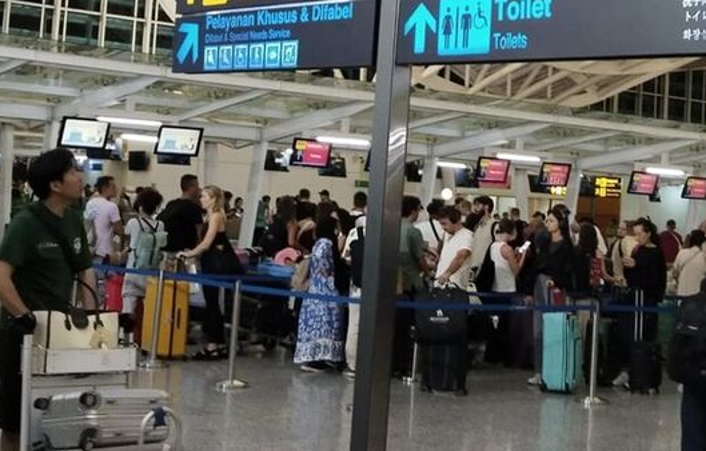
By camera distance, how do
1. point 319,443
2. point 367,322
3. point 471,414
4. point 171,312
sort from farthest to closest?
point 171,312 → point 471,414 → point 319,443 → point 367,322

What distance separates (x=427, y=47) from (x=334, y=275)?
19.3ft

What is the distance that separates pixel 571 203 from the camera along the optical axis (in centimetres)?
3185

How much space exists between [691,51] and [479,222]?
925 centimetres

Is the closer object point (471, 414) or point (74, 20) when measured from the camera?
point (471, 414)

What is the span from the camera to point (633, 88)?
1799 inches

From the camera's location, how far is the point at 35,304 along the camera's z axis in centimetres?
530

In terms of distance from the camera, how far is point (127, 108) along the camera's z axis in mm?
24223

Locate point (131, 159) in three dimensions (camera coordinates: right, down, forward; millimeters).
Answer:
(-4857, -1454, 26994)

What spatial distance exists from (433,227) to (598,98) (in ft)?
92.9

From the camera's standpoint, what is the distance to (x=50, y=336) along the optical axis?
5081 mm

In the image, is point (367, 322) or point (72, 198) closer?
point (72, 198)

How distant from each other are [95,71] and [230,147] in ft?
30.8

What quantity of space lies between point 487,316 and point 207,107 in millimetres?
11845

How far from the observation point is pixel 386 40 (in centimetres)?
670

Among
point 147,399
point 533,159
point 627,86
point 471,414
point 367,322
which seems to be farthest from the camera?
point 627,86

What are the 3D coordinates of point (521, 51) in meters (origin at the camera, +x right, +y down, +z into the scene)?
(0.83, -0.86, 5.98)

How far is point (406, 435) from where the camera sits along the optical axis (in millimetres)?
8611

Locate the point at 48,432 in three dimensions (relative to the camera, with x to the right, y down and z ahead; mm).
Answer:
(-1197, 818, 4875)

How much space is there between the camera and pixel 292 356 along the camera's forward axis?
13047 mm

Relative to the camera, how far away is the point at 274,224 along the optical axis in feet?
54.7

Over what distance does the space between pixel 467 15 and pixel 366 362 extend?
1.94 m

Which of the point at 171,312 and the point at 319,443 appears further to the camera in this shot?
the point at 171,312
